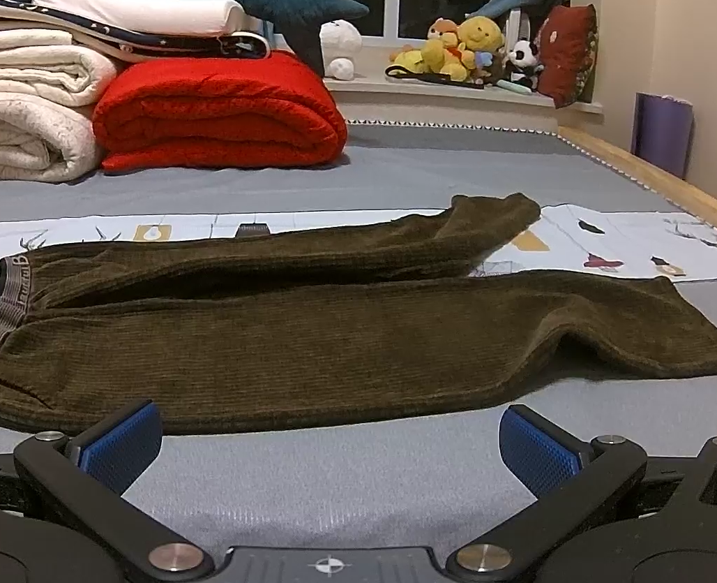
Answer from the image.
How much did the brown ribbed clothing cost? I can't tell its price.
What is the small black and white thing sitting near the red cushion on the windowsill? It is a toy panda.
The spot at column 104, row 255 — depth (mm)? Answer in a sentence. The camera sees the spot at column 104, row 255 at a depth of 680 mm.
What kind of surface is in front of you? It is a wide, flat surface with a grey fabric covering, like a bed.
